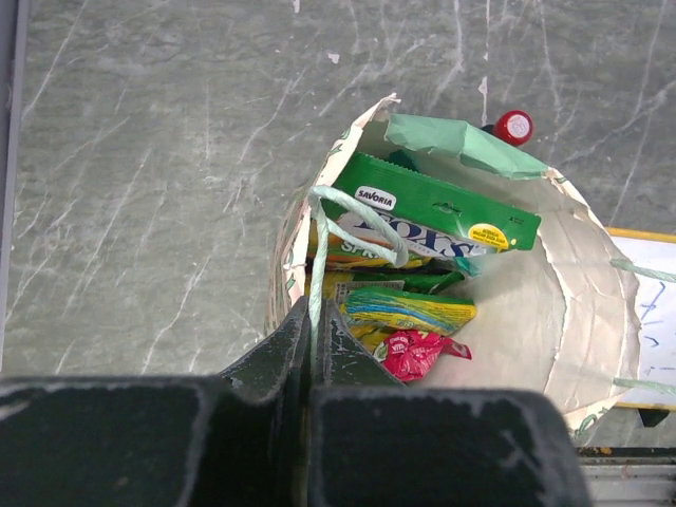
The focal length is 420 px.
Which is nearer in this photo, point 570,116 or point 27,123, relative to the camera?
point 27,123

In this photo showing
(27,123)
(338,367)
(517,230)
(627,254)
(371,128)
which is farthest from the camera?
(27,123)

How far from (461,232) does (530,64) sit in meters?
0.369

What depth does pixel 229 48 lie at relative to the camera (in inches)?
17.67

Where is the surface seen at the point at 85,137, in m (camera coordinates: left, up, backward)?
(0.264, 0.124, -0.429)

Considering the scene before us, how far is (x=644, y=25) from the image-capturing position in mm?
508

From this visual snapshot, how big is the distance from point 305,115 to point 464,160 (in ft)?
0.876

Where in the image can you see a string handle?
(322, 232)

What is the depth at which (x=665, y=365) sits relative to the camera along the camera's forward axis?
0.430 metres

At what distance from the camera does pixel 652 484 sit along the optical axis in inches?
19.34

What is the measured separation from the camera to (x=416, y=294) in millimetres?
323

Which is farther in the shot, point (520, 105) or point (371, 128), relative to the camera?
point (520, 105)

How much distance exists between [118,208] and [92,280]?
79 mm

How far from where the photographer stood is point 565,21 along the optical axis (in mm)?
496

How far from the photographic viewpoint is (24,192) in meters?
0.421

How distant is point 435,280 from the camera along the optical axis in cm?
34.9

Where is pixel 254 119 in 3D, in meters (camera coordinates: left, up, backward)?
(0.090, 0.149, -0.450)

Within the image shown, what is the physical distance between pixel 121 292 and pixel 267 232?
0.163 meters
